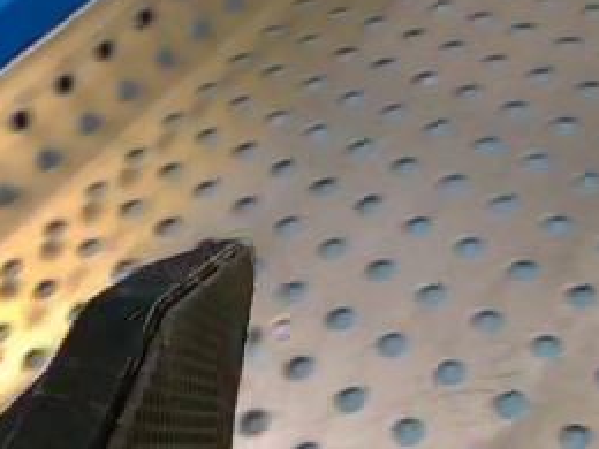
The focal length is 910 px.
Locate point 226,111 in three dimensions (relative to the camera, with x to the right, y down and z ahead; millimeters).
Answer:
(-20, -33, 265)

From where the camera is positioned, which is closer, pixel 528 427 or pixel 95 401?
pixel 95 401

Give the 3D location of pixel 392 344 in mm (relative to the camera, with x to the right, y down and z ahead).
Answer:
(21, 26, 200)

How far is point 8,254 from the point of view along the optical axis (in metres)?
0.252

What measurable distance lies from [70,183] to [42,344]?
2.01 inches

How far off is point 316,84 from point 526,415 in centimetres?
12.4

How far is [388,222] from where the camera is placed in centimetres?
22.3

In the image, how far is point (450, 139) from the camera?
0.235 meters

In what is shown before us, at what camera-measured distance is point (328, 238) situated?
225 millimetres

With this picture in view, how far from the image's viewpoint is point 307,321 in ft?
0.692

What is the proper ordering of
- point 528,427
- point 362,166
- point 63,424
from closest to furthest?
point 63,424, point 528,427, point 362,166

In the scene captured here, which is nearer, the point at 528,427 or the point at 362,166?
the point at 528,427

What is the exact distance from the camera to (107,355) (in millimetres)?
74

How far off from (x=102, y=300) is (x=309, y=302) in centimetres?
13.3

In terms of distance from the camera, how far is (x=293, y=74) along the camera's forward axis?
0.882 feet

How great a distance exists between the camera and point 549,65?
0.242 meters

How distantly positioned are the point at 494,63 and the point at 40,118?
12.4 centimetres

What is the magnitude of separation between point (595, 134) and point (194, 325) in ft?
0.541

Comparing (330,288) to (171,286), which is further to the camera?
(330,288)

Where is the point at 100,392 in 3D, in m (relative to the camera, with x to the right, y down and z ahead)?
(-0.014, 0.012, 0.070)

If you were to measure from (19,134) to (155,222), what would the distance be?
0.137 feet

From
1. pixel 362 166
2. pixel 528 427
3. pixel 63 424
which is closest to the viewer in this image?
pixel 63 424

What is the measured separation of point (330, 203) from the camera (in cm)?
23.2
